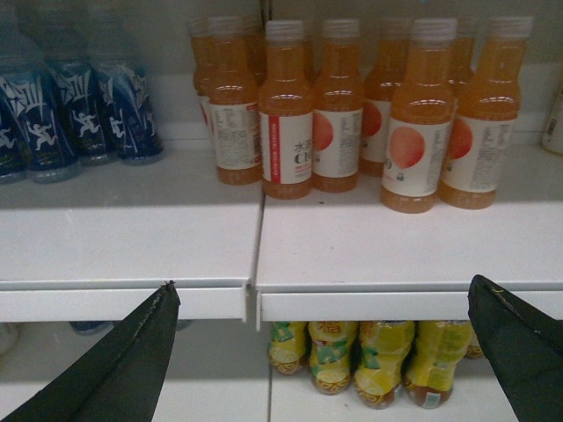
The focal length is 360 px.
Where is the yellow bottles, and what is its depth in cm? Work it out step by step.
Pixel: (378, 360)
Opposite edges: (359, 360), (402, 365)
Span in the image = √((402 - 359)² + (365 - 360)²) = 43 px
True span ≈ 5.6 cm
Distance = focal length · true span / span in the image = 360 · 5.6 / 43 = 46.9 cm
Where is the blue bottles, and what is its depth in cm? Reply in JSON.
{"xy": [80, 109], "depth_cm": 49.7}
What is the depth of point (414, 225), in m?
0.389
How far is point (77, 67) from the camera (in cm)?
47.2
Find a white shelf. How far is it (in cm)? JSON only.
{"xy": [352, 255], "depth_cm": 34.7}
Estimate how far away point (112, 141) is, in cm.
53.7
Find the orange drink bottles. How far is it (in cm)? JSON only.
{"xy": [286, 123], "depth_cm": 38.7}
